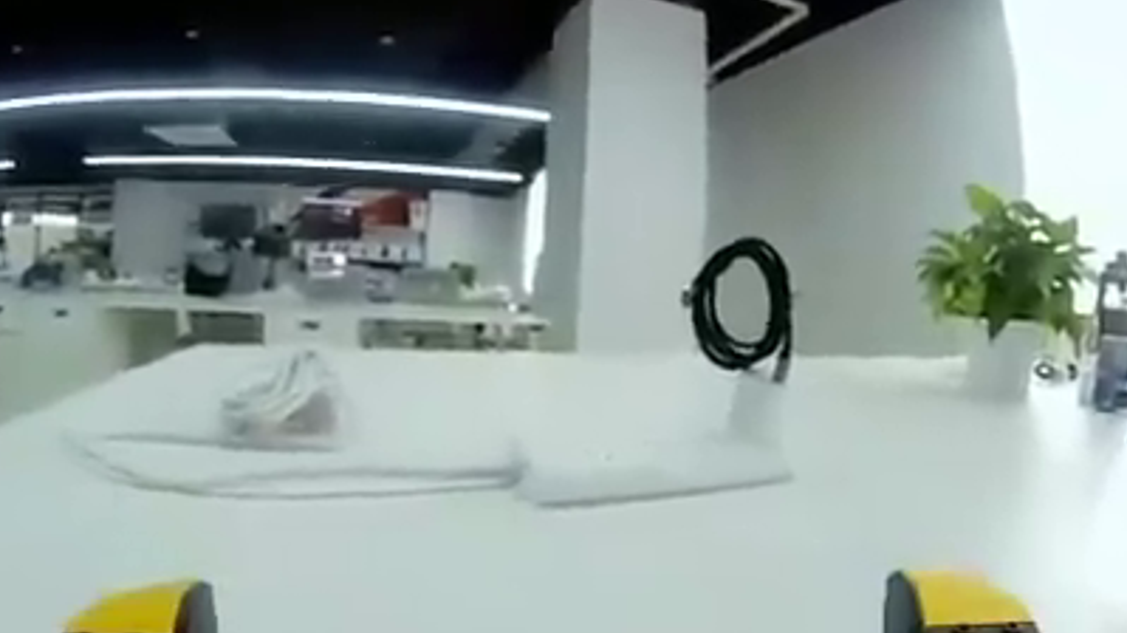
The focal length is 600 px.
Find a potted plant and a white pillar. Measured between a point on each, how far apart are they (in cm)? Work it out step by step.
Potted plant: at (1001, 275), depth ≈ 76.9 cm
White pillar: at (631, 80), depth ≈ 307.6 cm
Offset in the image plane ≈ 121.5 cm
Depth offset = 307.6 − 76.9 = 230.7 cm
Distance = √(offset in the image plane² + depth offset²) = √(121.5² + 230.7²) = 260.7 cm
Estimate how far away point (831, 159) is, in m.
2.94
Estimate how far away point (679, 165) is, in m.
3.19
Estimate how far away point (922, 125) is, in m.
2.33
